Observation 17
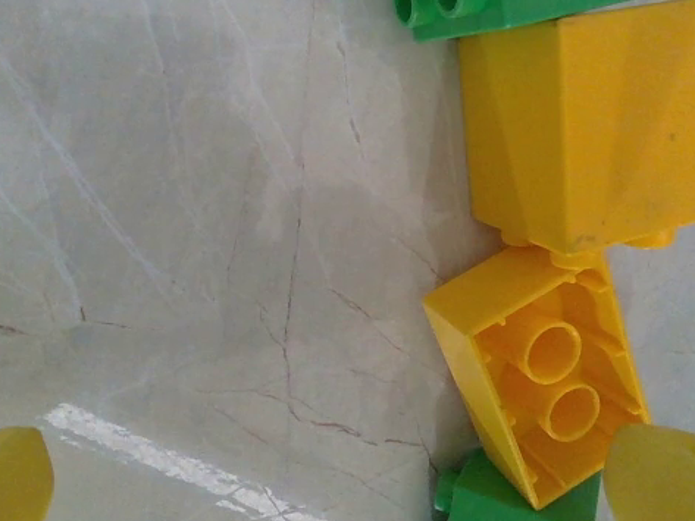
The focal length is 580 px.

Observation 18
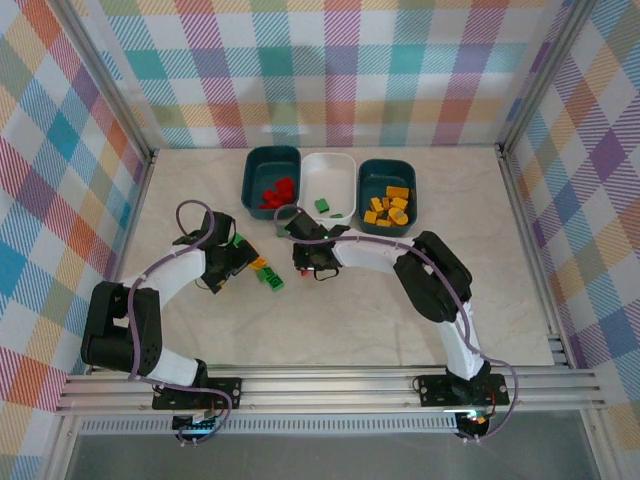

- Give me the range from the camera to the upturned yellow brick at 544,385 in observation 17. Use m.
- approx. 0.117 m
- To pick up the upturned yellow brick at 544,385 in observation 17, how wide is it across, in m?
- approx. 0.035 m
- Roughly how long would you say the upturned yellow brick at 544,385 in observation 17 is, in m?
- approx. 0.051 m
